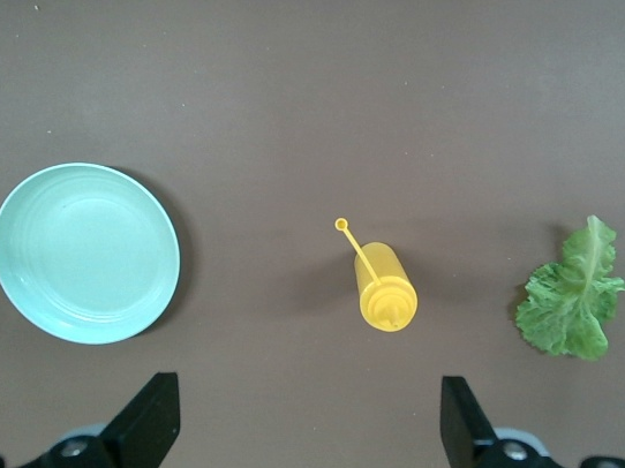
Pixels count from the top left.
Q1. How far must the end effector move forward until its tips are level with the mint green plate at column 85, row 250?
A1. Approx. 13.1 inches

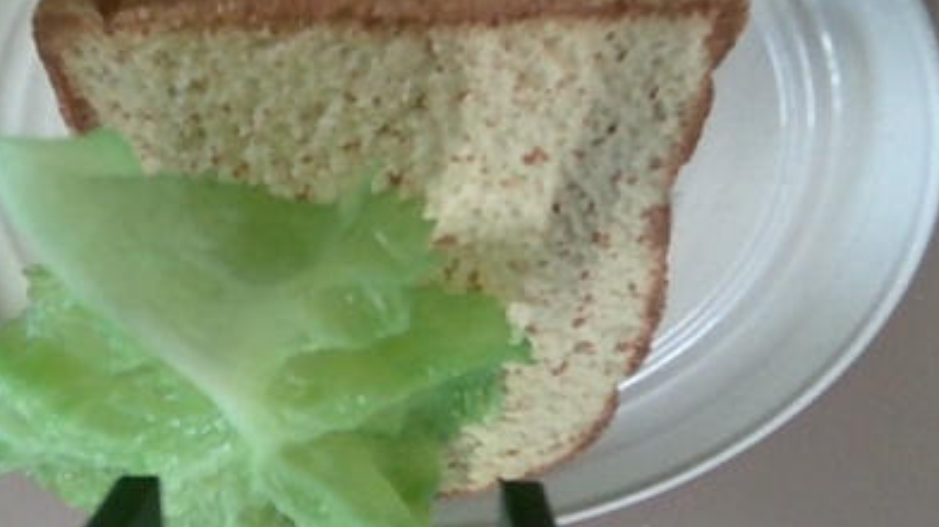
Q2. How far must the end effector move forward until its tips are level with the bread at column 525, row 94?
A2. Approx. 0.3 inches

